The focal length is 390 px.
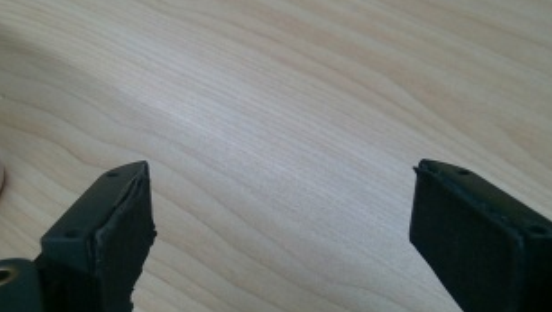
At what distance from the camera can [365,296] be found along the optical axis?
167 mm

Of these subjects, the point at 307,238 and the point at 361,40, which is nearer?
the point at 307,238

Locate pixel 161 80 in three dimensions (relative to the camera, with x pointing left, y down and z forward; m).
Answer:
(0.065, -0.043, 0.217)

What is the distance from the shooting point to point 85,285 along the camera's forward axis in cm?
6.4

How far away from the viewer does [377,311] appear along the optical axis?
16.5 centimetres

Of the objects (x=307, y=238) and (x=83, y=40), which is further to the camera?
(x=83, y=40)

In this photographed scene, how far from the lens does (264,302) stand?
165 millimetres

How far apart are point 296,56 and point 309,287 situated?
126 mm

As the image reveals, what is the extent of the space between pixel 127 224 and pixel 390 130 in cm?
15.6

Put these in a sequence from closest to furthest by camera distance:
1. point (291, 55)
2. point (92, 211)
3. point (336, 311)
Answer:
point (92, 211) < point (336, 311) < point (291, 55)

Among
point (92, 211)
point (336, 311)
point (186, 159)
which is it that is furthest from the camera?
point (186, 159)

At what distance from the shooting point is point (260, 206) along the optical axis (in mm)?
184

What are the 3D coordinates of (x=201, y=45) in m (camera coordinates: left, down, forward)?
(0.044, -0.065, 0.228)

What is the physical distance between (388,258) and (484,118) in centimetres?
9.2

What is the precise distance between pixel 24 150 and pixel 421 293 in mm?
203

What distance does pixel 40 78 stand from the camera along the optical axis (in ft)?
0.71

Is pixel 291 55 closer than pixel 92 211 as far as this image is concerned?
No

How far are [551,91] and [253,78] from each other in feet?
0.52

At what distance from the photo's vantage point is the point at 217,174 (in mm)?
191

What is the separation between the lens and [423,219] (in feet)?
0.32

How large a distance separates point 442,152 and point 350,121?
47mm

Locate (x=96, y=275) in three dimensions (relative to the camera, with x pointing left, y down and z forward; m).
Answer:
(0.031, 0.020, 0.064)

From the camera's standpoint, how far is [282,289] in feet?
0.55
